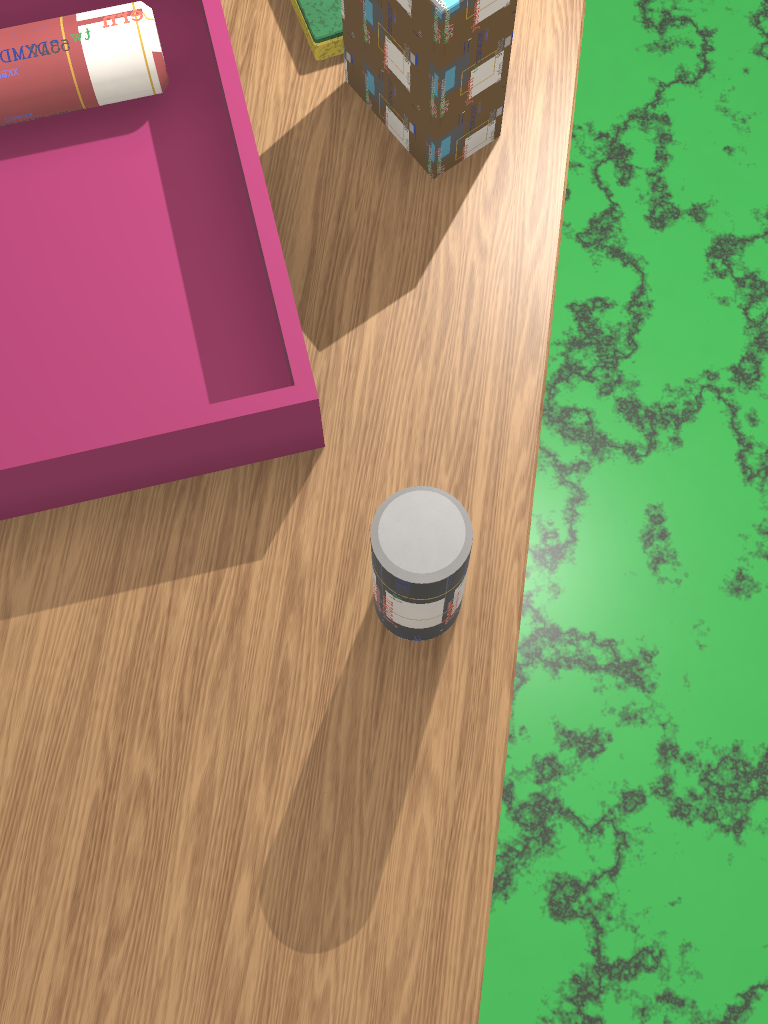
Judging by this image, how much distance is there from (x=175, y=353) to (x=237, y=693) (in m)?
0.227

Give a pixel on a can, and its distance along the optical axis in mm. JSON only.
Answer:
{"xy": [420, 561], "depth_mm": 674}

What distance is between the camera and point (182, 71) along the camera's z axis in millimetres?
930

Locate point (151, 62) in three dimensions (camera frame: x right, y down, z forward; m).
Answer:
(-0.154, -0.298, 0.877)

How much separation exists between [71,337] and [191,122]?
0.588 ft

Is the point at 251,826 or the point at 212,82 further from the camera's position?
the point at 212,82

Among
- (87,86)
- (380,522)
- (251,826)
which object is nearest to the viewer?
(380,522)

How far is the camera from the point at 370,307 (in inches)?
34.31

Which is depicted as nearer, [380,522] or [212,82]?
[380,522]

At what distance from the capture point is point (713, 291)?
1.728 m

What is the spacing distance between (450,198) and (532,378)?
14.3 centimetres

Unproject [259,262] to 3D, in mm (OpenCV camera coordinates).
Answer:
(-83, -166, 880)

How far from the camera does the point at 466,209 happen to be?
2.937 ft

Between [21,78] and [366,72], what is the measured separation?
22.7 cm

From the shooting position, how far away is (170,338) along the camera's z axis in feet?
2.828

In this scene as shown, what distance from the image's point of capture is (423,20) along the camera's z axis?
0.770 m

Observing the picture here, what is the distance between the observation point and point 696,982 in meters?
1.450

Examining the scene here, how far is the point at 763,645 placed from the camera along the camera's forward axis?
1.573 meters
